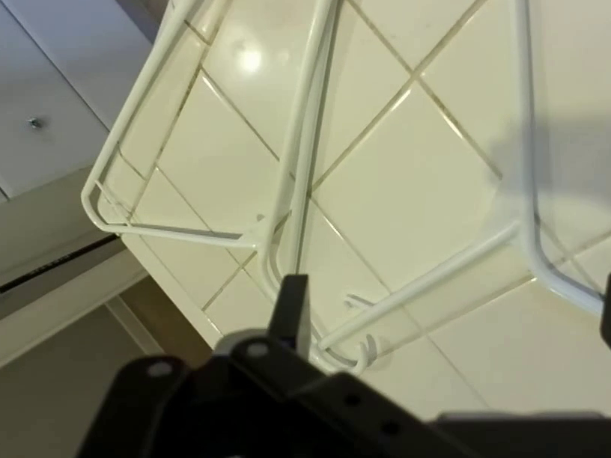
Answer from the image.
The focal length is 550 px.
Of the surface at (492, 270) and the surface at (106, 313), which lies nearer to the camera?
surface at (492, 270)
depth of the surface at (600, 311)
(in centimeters) Number only.
24.8
If I'm looking through this camera, how far away is the surface at (361, 122)? (in centimeters) Number only.
29.2
how far between the surface at (361, 122) and the surface at (445, 105)
(in centimeters) Number only.
5.2
How far does the camera sit from the surface at (383, 88)? (in centimeters) Number only.
27.3
10 centimeters: is the surface at (445, 105) farther than that from the camera? (Y/N)
Y
